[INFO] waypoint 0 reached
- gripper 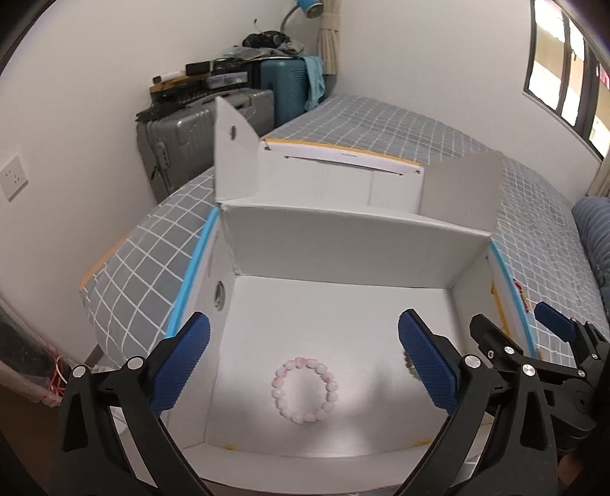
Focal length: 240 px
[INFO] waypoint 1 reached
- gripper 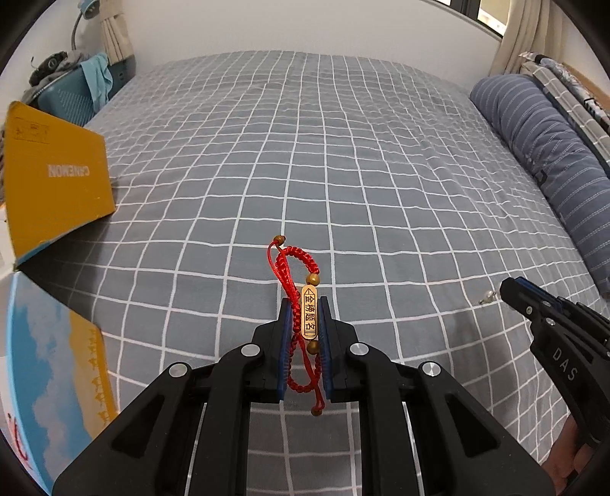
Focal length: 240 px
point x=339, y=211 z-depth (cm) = 26.6
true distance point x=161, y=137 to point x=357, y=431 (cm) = 54.2
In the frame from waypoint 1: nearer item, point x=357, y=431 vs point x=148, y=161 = point x=357, y=431
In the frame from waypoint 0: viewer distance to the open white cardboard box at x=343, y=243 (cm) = 25.5
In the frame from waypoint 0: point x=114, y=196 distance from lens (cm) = 57.2
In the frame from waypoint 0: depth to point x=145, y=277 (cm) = 28.2
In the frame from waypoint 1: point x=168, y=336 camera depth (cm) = 16.4
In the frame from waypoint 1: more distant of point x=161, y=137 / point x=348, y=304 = point x=161, y=137
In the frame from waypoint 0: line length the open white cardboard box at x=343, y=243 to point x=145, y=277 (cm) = 27.7
